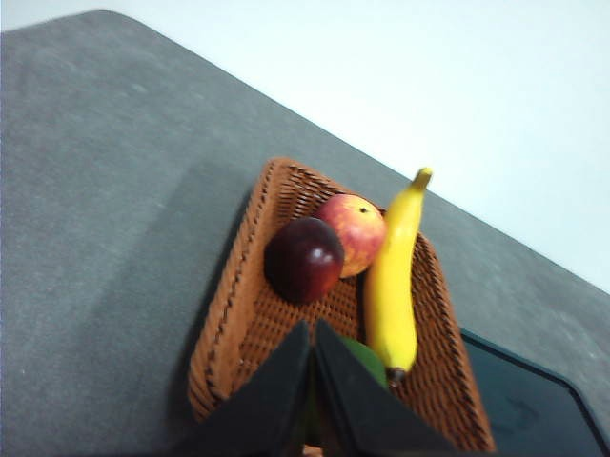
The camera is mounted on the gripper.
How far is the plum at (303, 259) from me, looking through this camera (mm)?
approximately 322 millimeters
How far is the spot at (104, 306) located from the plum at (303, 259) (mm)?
approximately 135 millimeters
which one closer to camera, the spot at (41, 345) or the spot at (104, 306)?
the spot at (41, 345)
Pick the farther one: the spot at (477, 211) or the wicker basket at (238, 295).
the spot at (477, 211)
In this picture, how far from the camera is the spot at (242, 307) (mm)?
approximately 279 millimeters
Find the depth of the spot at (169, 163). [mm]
approximately 420 millimeters
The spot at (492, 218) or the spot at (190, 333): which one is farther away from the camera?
the spot at (492, 218)
